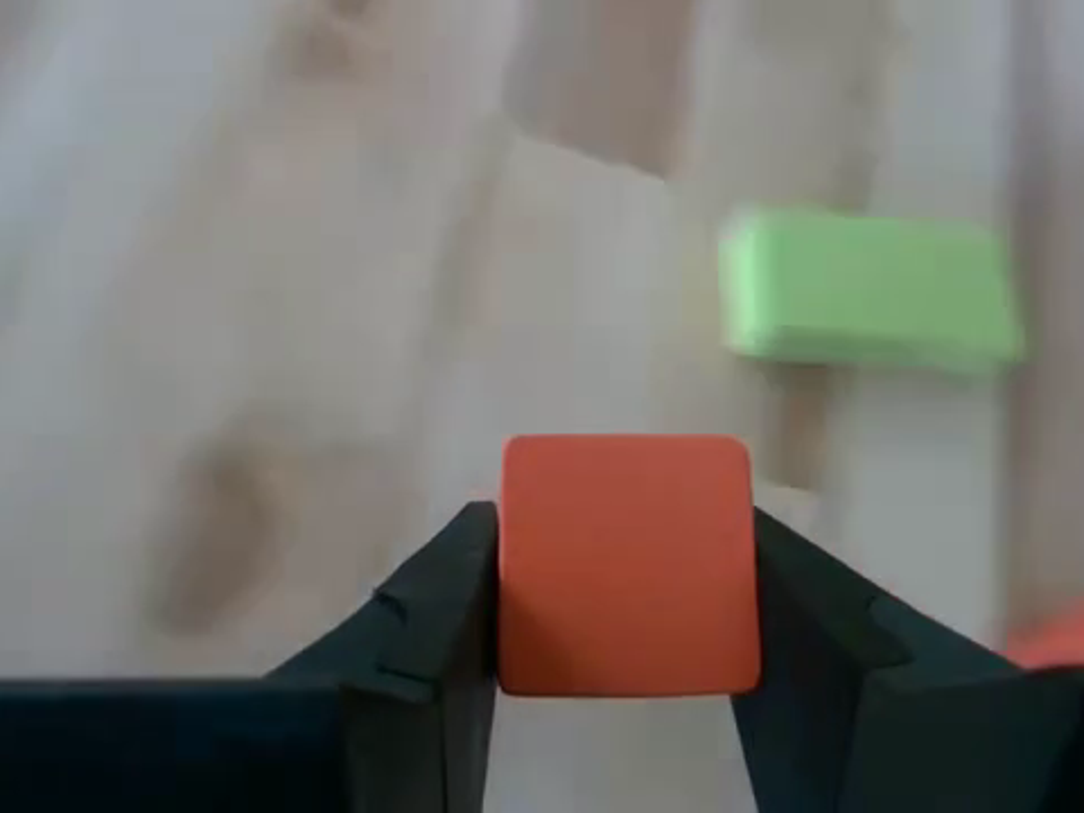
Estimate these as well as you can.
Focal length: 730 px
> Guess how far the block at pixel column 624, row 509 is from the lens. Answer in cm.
8.3 cm
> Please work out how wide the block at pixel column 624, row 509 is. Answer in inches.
1.2 in
